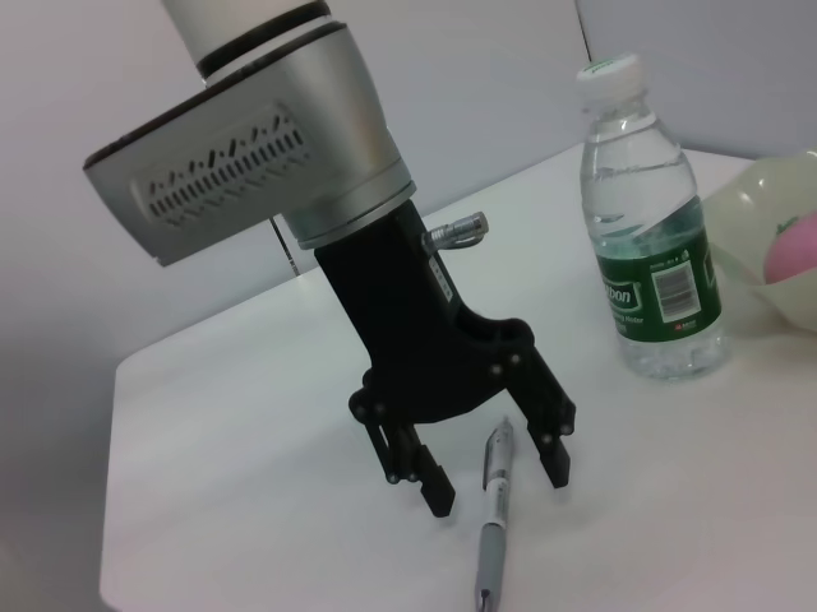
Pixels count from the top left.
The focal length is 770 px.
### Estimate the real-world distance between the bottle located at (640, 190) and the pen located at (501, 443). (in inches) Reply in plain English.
The segment joining the bottle located at (640, 190) and the pen located at (501, 443) has a length of 6.2 in.

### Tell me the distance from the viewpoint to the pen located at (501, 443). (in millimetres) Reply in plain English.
The distance between the lens and the pen located at (501, 443) is 434 mm.

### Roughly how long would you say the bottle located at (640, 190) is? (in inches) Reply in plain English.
The true length of the bottle located at (640, 190), not its pixel size, is 7.0 in.

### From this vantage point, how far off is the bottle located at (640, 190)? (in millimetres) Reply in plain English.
From the viewpoint of this photo, the bottle located at (640, 190) is 389 mm away.

